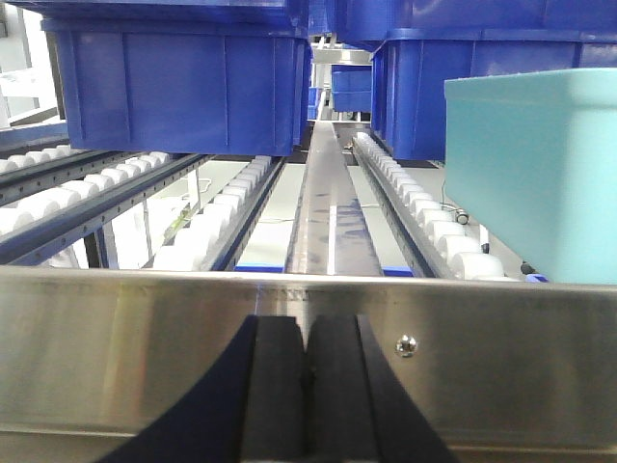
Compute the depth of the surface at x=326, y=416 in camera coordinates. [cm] About 7.6 cm from the camera.
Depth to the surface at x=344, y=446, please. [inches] Roughly 2.7 in from the viewpoint.
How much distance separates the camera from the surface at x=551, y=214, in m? About 0.245 m from the camera.
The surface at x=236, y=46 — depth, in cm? Depth: 62.6 cm.
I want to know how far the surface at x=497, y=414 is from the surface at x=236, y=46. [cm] Roughly 54.9 cm in a straight line.
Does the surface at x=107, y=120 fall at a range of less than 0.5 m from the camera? No
